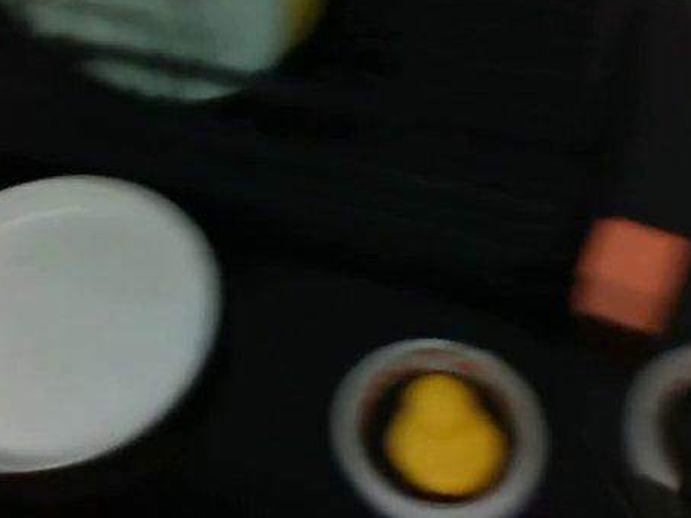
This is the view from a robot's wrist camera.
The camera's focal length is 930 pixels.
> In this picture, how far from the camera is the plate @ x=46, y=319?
approximately 0.52 m
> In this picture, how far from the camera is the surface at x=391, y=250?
approximately 0.51 m
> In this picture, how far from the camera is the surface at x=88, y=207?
approximately 0.55 m
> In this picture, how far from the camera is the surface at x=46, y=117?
approximately 0.58 m
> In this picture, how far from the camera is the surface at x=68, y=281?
approximately 0.53 m
